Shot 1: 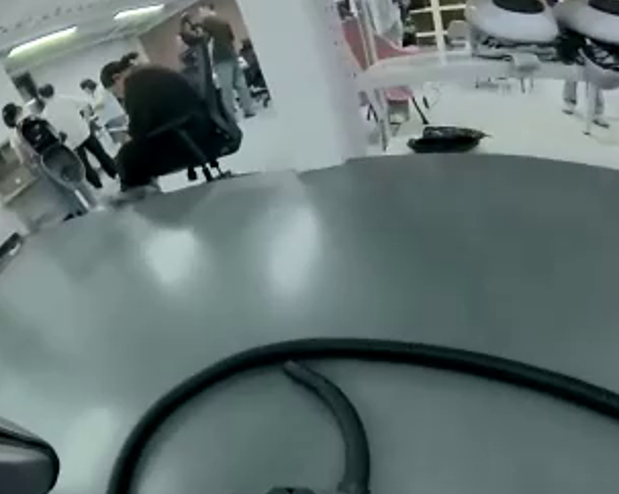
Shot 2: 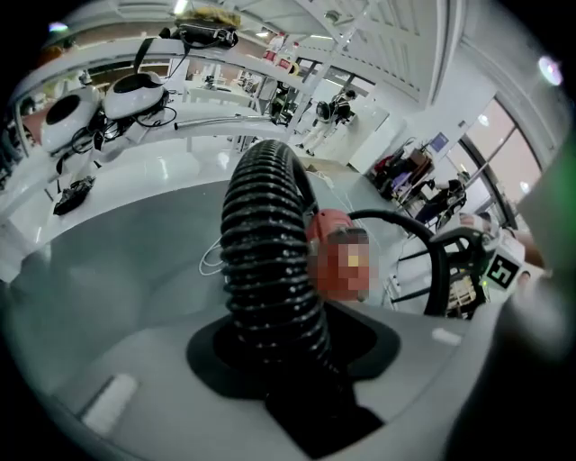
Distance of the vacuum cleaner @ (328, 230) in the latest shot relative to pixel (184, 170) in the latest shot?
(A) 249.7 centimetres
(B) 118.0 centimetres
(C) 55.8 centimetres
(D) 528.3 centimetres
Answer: (B) 118.0 centimetres
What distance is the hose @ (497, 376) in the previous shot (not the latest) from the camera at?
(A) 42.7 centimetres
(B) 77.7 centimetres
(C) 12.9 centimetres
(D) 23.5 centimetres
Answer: (A) 42.7 centimetres
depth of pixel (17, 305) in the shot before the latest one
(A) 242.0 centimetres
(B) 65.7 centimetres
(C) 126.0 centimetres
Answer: (C) 126.0 centimetres
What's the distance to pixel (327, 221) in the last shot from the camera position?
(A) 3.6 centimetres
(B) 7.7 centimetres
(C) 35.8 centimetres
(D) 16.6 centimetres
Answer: (C) 35.8 centimetres
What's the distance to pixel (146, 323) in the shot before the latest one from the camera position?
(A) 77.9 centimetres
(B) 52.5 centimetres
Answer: (A) 77.9 centimetres
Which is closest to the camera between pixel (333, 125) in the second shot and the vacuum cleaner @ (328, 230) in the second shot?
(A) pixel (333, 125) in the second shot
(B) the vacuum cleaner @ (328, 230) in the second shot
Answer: (B) the vacuum cleaner @ (328, 230) in the second shot
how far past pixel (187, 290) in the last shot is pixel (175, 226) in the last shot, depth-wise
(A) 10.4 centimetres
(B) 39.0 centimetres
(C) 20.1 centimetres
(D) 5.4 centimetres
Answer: (A) 10.4 centimetres
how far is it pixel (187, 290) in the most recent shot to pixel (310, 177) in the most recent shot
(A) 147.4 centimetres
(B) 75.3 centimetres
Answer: (A) 147.4 centimetres
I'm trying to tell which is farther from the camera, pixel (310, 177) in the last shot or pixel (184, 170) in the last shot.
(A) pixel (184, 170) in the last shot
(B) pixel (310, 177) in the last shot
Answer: (B) pixel (310, 177) in the last shot
